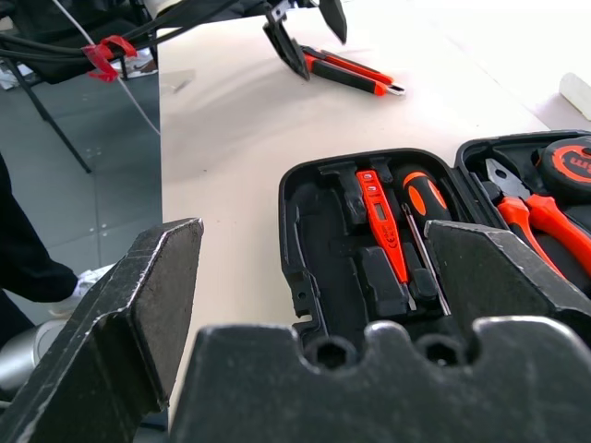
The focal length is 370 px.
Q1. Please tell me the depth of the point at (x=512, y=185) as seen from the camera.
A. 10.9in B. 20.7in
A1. A

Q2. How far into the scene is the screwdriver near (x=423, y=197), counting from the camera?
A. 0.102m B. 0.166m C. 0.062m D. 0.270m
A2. D

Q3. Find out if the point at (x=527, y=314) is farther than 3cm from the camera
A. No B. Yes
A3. B

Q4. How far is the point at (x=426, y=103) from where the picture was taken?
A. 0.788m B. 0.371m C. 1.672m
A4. B

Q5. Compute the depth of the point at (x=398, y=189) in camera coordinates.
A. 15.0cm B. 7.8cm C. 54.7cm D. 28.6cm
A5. D

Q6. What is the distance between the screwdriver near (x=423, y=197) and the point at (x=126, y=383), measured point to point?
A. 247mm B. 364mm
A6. A

